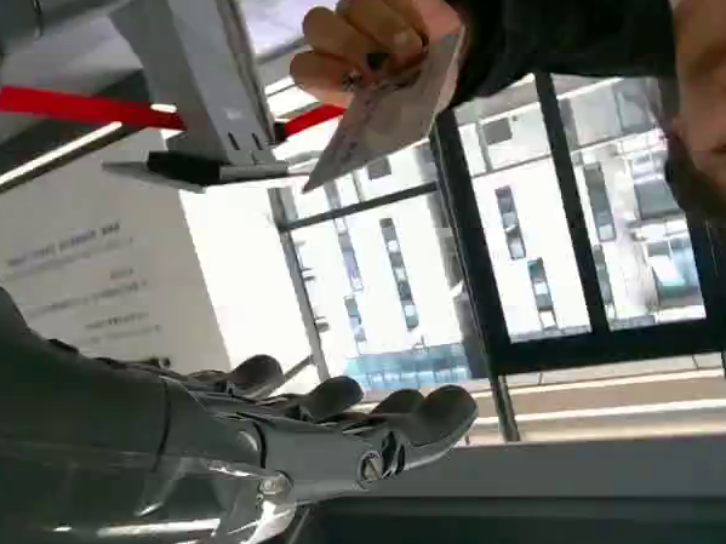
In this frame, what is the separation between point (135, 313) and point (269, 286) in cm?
97.5

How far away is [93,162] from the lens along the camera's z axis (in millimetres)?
3452

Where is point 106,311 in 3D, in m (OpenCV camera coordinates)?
(-1.860, 0.290, 3.686)

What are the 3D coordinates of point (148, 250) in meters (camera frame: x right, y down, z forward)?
(-1.437, -0.146, 3.430)

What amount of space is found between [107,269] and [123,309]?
0.303 m

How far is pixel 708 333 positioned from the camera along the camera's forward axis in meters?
3.222

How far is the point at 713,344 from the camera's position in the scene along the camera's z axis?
3.219 m

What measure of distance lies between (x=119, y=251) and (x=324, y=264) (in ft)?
5.143

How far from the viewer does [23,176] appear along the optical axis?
3.723 metres

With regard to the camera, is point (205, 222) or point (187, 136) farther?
point (205, 222)

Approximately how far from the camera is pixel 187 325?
3.437 metres

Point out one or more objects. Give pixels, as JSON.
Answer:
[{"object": "card", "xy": [389, 110]}]

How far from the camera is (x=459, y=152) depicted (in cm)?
349.5

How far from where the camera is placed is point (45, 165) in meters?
3.622

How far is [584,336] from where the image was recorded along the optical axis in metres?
3.505

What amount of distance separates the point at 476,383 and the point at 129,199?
2823 mm

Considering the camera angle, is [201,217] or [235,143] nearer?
[235,143]
